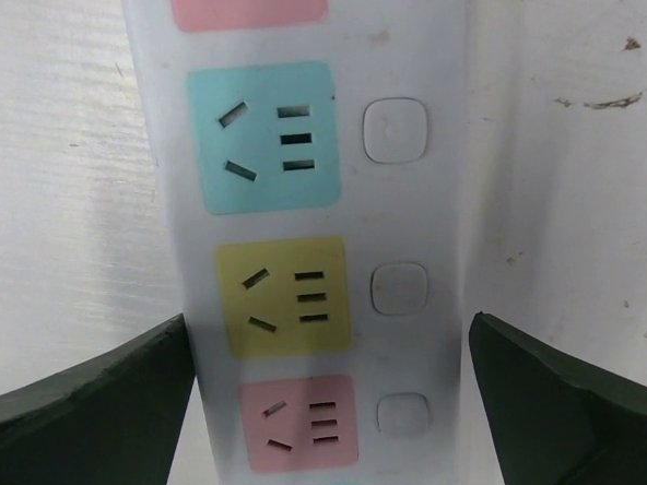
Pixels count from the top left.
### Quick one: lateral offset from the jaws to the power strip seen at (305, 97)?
0.7 cm left

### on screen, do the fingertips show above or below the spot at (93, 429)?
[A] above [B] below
[A]

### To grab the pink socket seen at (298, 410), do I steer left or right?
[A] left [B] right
[A]

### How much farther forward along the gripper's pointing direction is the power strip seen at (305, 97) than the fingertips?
1.8 cm

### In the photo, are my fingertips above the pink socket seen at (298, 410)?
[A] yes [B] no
[A]

